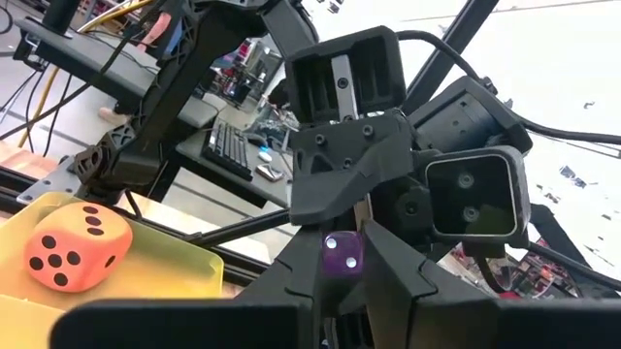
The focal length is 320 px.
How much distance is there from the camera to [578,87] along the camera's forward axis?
343.3 cm

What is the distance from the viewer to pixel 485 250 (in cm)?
17.7

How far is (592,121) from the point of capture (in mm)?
3518

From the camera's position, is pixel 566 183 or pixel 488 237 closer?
pixel 488 237

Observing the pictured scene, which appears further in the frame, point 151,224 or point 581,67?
point 581,67

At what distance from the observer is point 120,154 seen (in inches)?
16.98

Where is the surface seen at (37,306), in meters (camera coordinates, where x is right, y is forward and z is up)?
(-0.248, 0.279, -0.116)

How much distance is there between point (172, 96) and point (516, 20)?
415.1 centimetres

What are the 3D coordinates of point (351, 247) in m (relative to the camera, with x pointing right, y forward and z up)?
(0.012, 0.102, -0.023)

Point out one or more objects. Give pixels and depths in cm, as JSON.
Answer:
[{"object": "small purple die", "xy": [342, 257], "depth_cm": 10.2}]

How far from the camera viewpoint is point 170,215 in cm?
64.5

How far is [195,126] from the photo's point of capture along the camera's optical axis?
2.914 ft

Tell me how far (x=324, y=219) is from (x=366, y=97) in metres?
0.100

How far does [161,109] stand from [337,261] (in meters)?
0.411

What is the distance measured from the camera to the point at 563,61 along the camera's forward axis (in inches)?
133.91

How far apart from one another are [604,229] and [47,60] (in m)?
5.448

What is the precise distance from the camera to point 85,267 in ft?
1.186

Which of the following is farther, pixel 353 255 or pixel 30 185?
pixel 30 185
